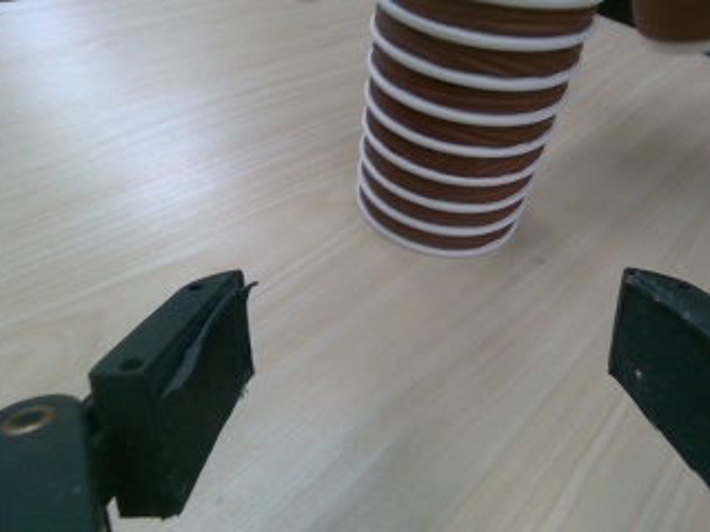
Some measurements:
I need to know: is point <376, 111> over 0.094m from the camera? Answer: Yes.
Which one is more distant from the lens: the wooden table at <80, 167> or point <502, 114>? Answer: The wooden table at <80, 167>.
is point <524, 49> more distant from the lens than point <85, 302> Answer: No.
Quick check: how far is point <551, 433> from point <145, 411>, in m? Answer: Approx. 0.154m.
What's the distance to point <555, 313> from the camera position, in m? Answer: Approx. 0.213m.
Estimate the distance from the camera to point <145, 411>. [m] Answer: Approx. 0.066m.
